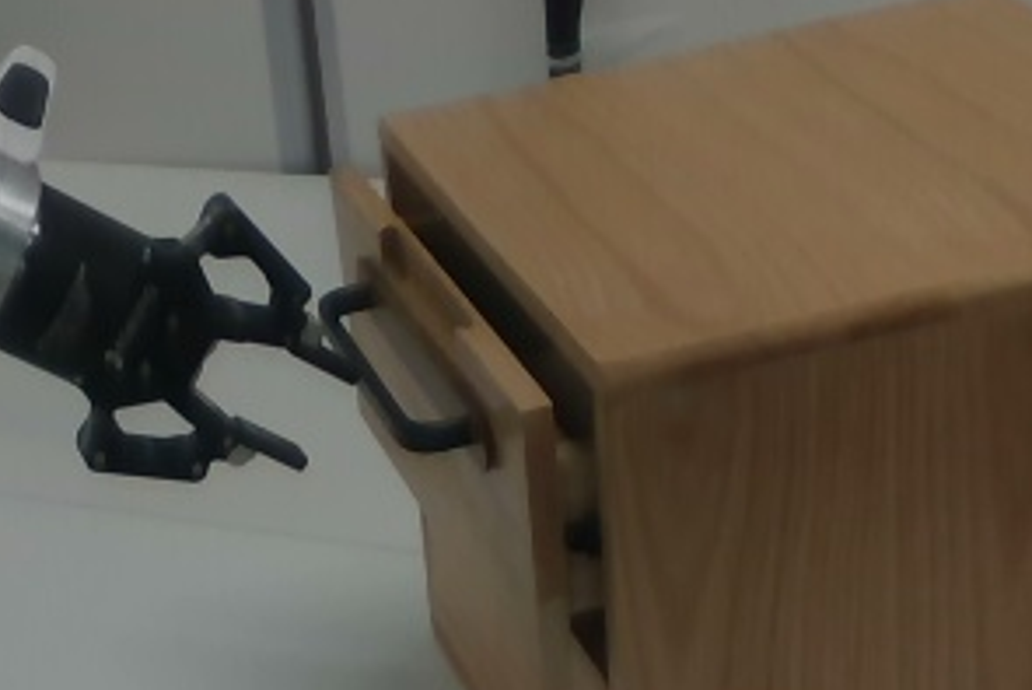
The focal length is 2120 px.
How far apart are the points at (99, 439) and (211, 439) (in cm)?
5.2
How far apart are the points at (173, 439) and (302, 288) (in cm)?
9.7
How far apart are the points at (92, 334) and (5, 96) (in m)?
0.107
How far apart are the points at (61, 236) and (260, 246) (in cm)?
9.5
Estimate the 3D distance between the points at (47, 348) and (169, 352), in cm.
6.4
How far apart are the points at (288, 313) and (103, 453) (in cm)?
10.6
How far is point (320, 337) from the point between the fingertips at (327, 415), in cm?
4.3
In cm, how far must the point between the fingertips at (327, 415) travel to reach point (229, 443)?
5.3
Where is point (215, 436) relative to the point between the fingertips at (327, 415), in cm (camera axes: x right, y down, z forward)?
-5.3, 1.2, -2.4
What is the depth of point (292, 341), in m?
0.972
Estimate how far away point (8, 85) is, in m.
0.911
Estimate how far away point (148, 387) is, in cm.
95.5
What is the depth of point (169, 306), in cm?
94.3
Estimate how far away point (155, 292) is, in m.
0.943
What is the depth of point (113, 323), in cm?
91.7
